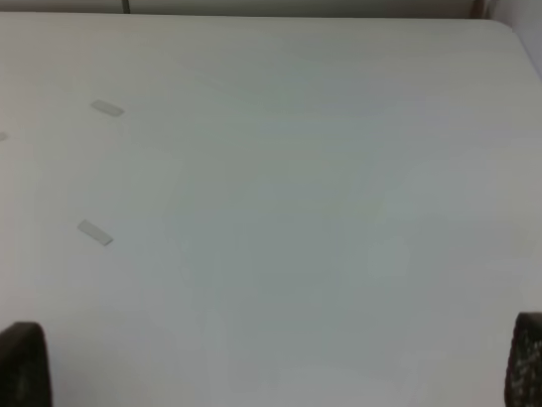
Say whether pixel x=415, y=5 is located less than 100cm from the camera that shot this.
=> Yes.
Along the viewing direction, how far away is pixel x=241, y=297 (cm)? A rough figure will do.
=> About 42cm.
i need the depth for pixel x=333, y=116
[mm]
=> About 554mm.
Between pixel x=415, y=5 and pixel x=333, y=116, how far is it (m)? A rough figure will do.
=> About 0.22m.
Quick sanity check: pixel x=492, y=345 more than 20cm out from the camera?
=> Yes.
